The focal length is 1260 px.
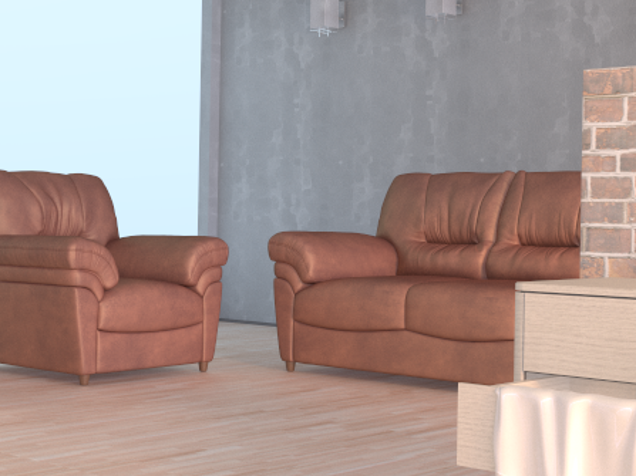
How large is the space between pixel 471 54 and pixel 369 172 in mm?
999

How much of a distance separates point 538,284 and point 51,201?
13.0 ft

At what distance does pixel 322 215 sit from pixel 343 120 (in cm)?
62

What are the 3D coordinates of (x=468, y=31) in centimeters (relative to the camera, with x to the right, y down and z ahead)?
(87, -120, 729)

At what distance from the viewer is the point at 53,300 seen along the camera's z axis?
528 centimetres

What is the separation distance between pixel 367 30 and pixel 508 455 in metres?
5.94

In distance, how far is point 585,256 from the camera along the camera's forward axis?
2738 mm

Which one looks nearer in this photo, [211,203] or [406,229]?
[406,229]

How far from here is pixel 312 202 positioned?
318 inches

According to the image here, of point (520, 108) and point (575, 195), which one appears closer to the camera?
point (575, 195)

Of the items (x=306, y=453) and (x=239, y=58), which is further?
(x=239, y=58)

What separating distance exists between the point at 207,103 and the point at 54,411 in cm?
428

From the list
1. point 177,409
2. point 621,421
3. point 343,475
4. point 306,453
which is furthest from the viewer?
point 177,409

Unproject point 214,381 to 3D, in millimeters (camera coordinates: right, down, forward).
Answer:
(-452, 624, 5497)

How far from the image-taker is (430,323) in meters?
5.32

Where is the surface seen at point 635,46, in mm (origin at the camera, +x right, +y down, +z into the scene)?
(1662, -1008, 6619)

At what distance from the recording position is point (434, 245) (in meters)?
6.17

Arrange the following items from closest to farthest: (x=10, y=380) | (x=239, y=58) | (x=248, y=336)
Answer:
(x=10, y=380), (x=248, y=336), (x=239, y=58)

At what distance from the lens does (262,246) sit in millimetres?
8359

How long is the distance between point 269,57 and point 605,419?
6.57 metres

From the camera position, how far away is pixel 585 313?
2230 mm

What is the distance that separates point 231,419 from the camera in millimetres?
4482

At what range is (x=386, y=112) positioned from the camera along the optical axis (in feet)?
25.2
